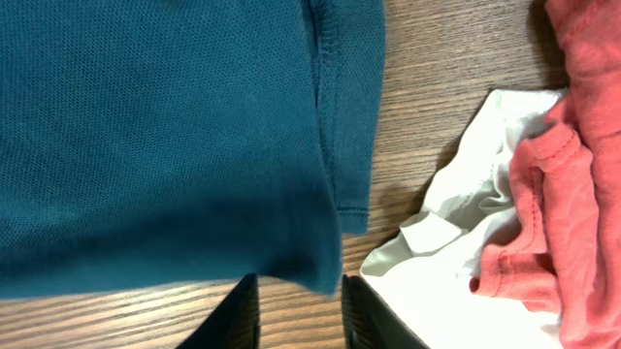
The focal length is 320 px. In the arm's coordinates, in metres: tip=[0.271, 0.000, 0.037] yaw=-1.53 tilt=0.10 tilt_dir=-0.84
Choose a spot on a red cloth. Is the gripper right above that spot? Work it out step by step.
Red cloth: at (555, 269)
Spot straight below the gripper: (300, 226)
Gap right in the picture ≈ 0.115 m
Gap up in the picture ≈ -0.026 m
Picture right, in the arm's axes = (cos(yaw), sin(yaw)) = (cos(-1.53), sin(-1.53)) = (0.041, -0.999)
Picture up, in the arm's axes = (-sin(yaw), cos(yaw)) = (0.999, 0.041)
Move = gap right × picture right + gap up × picture up = 0.115 × (0.041, -0.999) + (-0.026) × (0.999, 0.041) = (-0.021, -0.116) m
Goal = tip + move = (0.271, 0.000) + (-0.021, -0.116) = (0.250, -0.116) m
Distance to move = √((-0.021)² + (-0.116)²) = 0.118 m
Lined up (within 0.02 m)? 0.118 ≥ 0.02, so no
